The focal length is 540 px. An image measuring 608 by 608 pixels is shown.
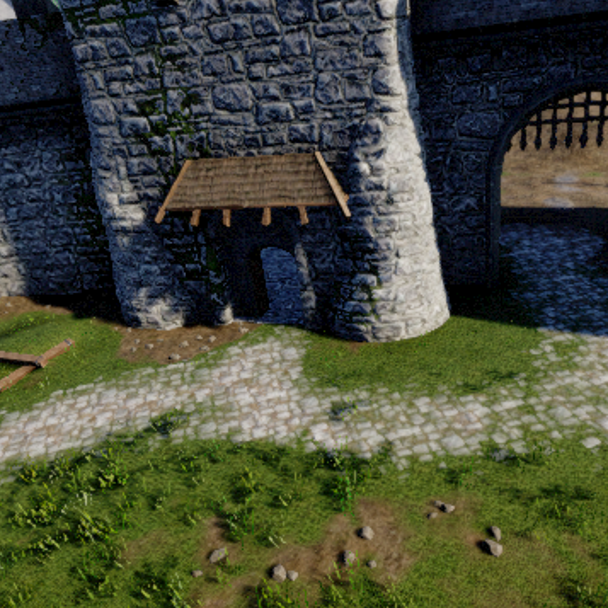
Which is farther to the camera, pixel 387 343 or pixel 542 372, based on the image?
pixel 387 343

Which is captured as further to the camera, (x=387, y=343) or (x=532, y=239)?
(x=532, y=239)

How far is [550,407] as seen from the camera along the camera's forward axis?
13.3 metres

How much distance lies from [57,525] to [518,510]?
9.71 metres

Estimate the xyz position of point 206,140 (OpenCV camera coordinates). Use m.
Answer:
(-2.93, -4.98, 16.47)

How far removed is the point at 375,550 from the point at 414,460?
8.25 feet

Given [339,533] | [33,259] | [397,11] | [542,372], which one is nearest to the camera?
[339,533]

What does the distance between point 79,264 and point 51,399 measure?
7.41 meters

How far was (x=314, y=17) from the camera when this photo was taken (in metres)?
14.0

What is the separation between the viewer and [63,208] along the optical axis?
21.1 metres

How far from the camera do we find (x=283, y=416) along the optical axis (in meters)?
14.3

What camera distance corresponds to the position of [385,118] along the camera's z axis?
48.0 feet

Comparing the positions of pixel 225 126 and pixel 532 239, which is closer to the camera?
pixel 225 126

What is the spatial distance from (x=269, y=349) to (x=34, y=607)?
914 centimetres

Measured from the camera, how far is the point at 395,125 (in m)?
14.7

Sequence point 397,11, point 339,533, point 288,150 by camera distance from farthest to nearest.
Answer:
1. point 288,150
2. point 397,11
3. point 339,533

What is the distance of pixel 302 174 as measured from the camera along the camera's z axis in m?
15.7

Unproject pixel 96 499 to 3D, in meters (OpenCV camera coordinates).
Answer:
(-4.72, 4.45, 12.56)

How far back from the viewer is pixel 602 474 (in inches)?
444

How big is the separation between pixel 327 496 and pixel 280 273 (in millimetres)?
12420

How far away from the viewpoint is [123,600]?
1019 centimetres

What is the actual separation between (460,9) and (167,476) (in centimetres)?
1481

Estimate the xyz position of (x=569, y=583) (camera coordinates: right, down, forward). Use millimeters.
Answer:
(4522, 4736, 9321)
